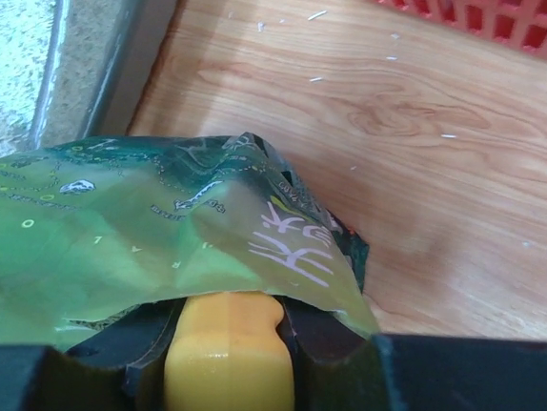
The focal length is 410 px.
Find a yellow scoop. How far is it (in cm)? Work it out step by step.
Location: (229, 388)
Edges: (164, 375), (292, 375)
Apparent span = 292 − 164 = 128 px
Actual span ≈ 2.4 cm
Distance from the camera = focal length × actual span ÷ apparent span = 410 × 2.4 ÷ 128 = 7.7 cm
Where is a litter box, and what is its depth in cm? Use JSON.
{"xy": [10, 76], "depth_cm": 40.7}
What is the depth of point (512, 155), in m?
0.236
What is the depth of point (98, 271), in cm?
12.4
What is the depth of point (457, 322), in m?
0.254
